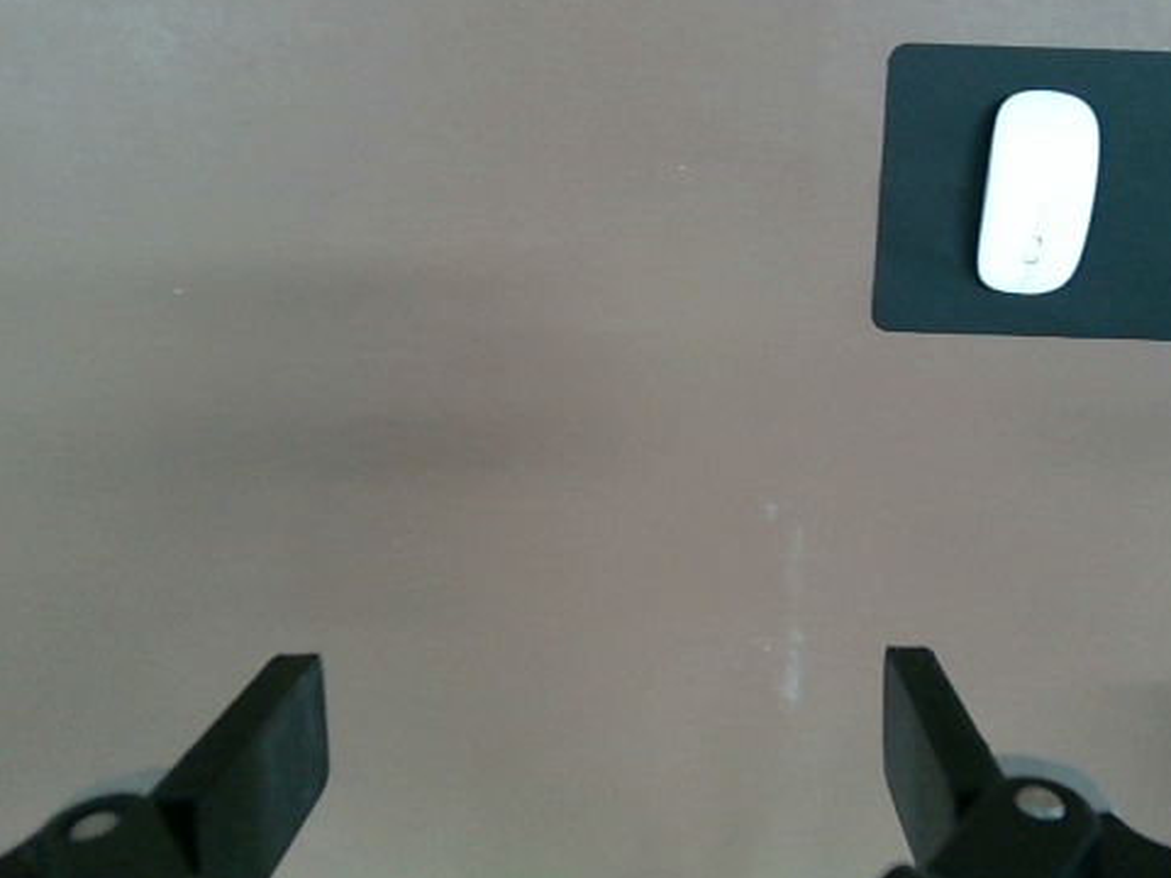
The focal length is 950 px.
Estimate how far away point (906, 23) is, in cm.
51.6
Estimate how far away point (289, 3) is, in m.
0.521
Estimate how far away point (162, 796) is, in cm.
11.5
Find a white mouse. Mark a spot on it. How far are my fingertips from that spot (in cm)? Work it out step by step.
Where the fingertips would meet: at (609, 668), depth ≈ 16.4 cm
White mouse: at (1042, 167), depth ≈ 50.9 cm
Ahead = object depth - fingertip depth = 50.9 - 16.4 = 34.5 cm
Right of the fingertips ≈ 21.2 cm
Down from the fingertips ≈ -14.0 cm
Straight-line distance = √(ahead² + right² + down²) = √(34.5² + 21.2² + (-14.0)²) = 42.8 cm
